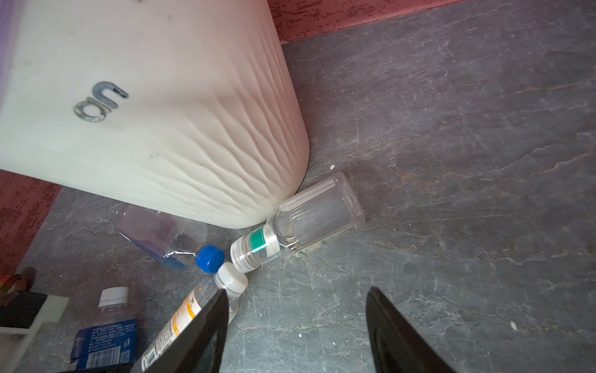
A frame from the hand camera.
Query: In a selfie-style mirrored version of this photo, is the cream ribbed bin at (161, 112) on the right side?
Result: yes
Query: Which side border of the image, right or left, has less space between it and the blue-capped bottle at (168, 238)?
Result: left
